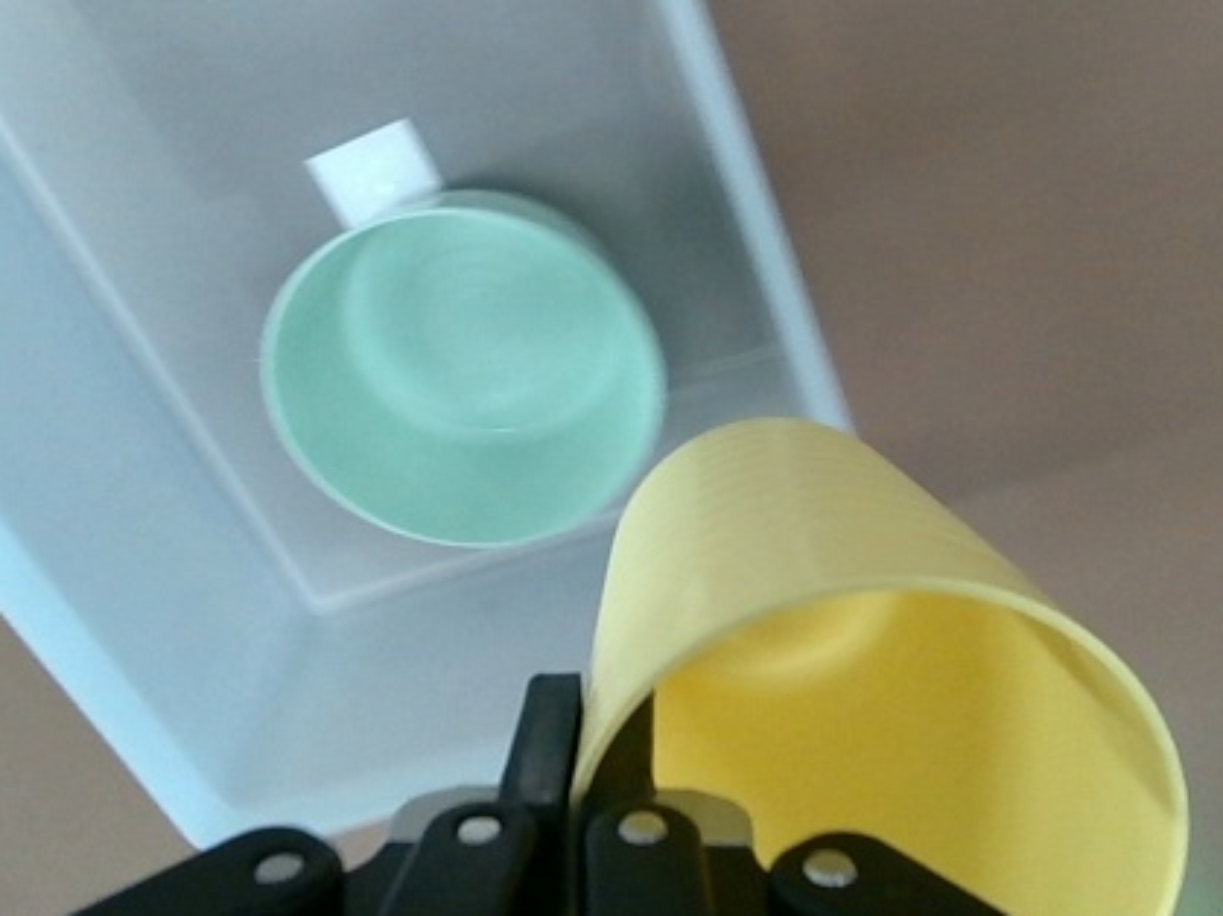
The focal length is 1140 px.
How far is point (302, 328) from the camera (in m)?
0.369
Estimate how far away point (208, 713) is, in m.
0.374
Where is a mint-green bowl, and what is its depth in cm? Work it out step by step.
Location: (465, 371)
Edges: (347, 233), (583, 522)
Span in the image = sqrt((583 - 347)**2 + (522 - 233)**2) = 373 px
True span ~ 12.4 cm
Distance from the camera = focal length * true span / span in the image = 1140 * 12.4 / 373 = 37.9 cm
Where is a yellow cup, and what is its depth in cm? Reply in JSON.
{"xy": [885, 739], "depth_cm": 20.1}
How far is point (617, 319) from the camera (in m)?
0.375
